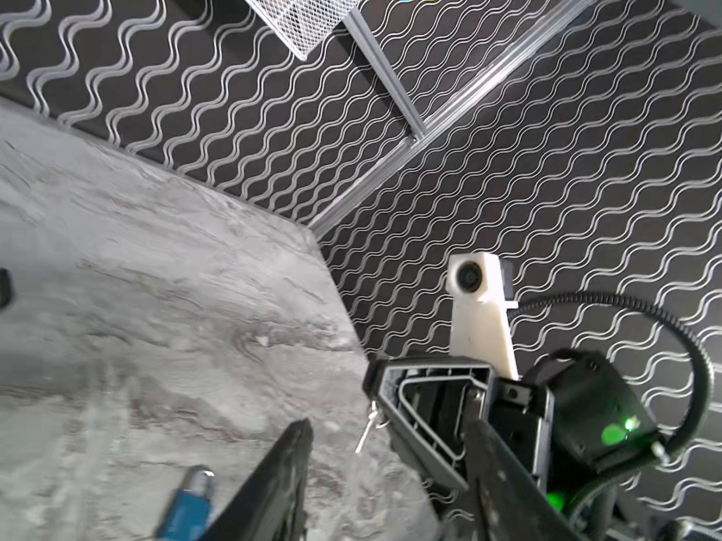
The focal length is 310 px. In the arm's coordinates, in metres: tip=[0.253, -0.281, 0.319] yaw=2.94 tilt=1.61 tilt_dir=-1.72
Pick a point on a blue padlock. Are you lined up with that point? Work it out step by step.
Blue padlock: pixel (185, 521)
Spot straight below the gripper: below the picture
Offset right in the picture ≈ 0.072 m
Offset up in the picture ≈ 0.112 m
Picture right, in the arm's axes = (cos(yaw), sin(yaw)) = (cos(2.94), sin(2.94)) = (-0.980, 0.200)
Picture up, in the arm's axes = (-sin(yaw), cos(yaw)) = (-0.200, -0.980)
Move = offset right * picture right + offset up * picture up = 0.072 * (-0.980, 0.200) + 0.112 * (-0.200, -0.980) = (-0.093, -0.095) m
Target = tip + move = (0.253, -0.281) + (-0.093, -0.095) = (0.160, -0.376) m
Length of the move = sqrt((-0.093)^2 + (-0.095)^2) = 0.133 m
Lined up (within 0.02 m)? 0.133 >= 0.02, so no
